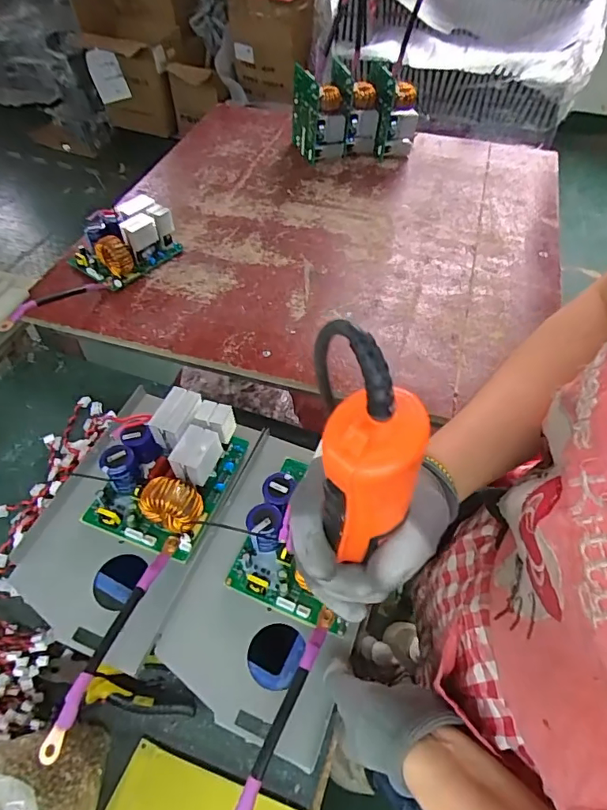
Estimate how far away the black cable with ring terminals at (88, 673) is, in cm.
42.4
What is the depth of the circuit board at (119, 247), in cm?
78.1
